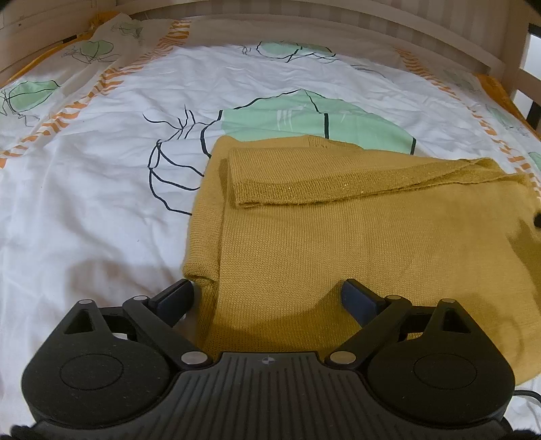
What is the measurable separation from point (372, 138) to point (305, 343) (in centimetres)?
22.7

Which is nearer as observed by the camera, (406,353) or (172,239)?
(406,353)

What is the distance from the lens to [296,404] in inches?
1.76

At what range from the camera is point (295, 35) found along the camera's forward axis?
2.220 feet

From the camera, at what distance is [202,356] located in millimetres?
61

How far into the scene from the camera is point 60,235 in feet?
0.441

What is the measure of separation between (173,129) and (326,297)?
24.5 cm

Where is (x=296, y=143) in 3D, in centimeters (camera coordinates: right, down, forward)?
(2.8, -8.1, 23.6)

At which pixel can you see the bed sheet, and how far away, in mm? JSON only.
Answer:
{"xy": [101, 210], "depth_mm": 156}

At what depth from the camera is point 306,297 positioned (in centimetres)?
12.8

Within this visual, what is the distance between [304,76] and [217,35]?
0.520 m

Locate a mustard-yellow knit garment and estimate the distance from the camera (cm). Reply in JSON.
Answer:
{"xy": [355, 244], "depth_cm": 15.3}

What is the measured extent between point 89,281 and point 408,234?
0.695 ft

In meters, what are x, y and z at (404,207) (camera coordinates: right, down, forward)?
(0.105, -0.014, 0.174)

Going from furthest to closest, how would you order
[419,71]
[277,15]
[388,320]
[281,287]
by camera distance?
[277,15] > [419,71] > [281,287] > [388,320]

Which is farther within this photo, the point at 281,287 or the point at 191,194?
the point at 191,194

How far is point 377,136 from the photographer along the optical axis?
249 millimetres

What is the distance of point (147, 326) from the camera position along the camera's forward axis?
0.238 ft

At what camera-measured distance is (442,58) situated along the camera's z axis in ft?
2.258
